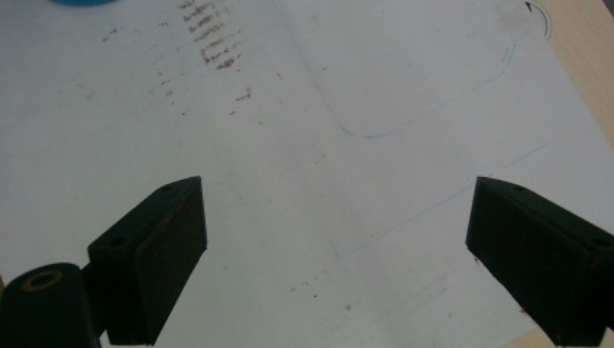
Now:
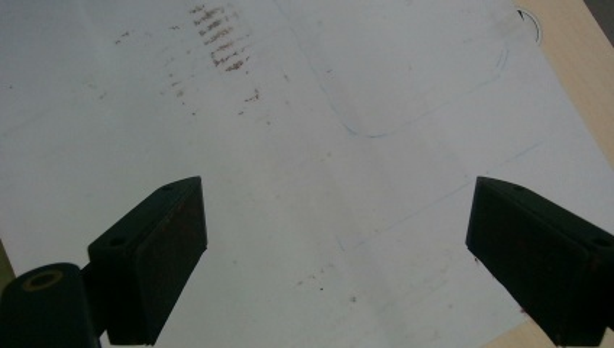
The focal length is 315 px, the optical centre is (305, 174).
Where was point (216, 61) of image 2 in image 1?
[206, 59]
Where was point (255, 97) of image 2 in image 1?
[247, 96]
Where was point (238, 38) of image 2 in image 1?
[229, 34]
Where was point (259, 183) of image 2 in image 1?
[251, 186]
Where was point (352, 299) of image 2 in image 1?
[347, 307]
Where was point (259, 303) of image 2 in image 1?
[251, 310]
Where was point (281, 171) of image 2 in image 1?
[274, 173]
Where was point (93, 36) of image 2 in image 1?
[80, 34]
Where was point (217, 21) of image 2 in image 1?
[208, 16]
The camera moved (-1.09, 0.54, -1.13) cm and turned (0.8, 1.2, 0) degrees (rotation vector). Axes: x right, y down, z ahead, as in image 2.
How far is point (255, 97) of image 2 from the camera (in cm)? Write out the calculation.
Match in image 1: (247, 96)
Lens distortion: small
Corrected for the turn = (247, 96) rotated by (-0.8, -1.2, 0) degrees = (240, 100)
Shift in x = 240 − 255 = -15 px
Pixels from centre = 240 − 305 = -65 px
Depth = (focal length × move right − pixels from centre × move ahead) ÷ shift = (315 × (-1.09) − (-65) × (-1.13)) ÷ (-15) = (-343.35 − 73.45) ÷ (-15) = -416.8 ÷ (-15) = 27.8 cm
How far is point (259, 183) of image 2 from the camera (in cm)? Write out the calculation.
Match in image 1: (251, 186)
Lens distortion: small
Corrected for the turn = (251, 186) rotated by (-0.8, -1.2, 0) degrees = (244, 190)
Shift in x = 244 − 259 = -15 px
Pixels from centre = 244 − 305 = -61 px
Depth = (focal length × move right − pixels from centre × move ahead) ÷ shift = (315 × (-1.09) − (-61) × (-1.13)) ÷ (-15) = (-343.35 − 68.93) ÷ (-15) = -412.28 ÷ (-15) = 27.5 cm
